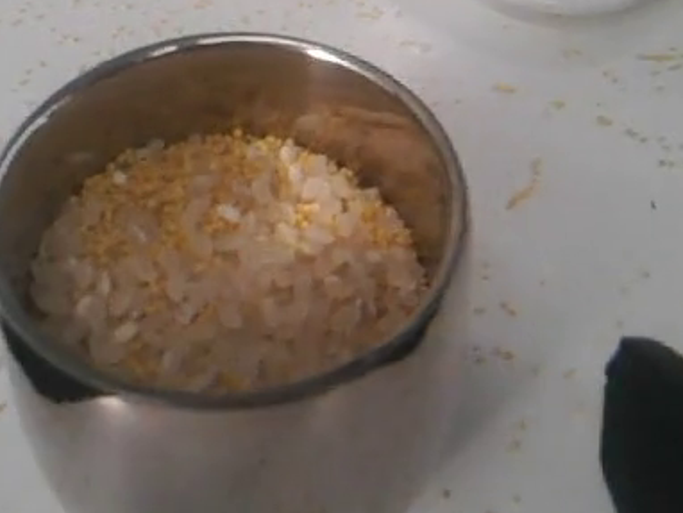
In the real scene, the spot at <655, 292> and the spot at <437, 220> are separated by 9 cm, point to point.
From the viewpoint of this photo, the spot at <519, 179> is 23 cm away.
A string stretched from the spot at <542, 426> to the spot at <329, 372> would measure 10 cm.
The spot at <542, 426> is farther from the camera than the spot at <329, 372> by 8 cm.
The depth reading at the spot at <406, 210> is 15 cm.
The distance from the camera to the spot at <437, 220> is 14 cm.
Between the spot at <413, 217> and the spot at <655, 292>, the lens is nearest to the spot at <413, 217>.
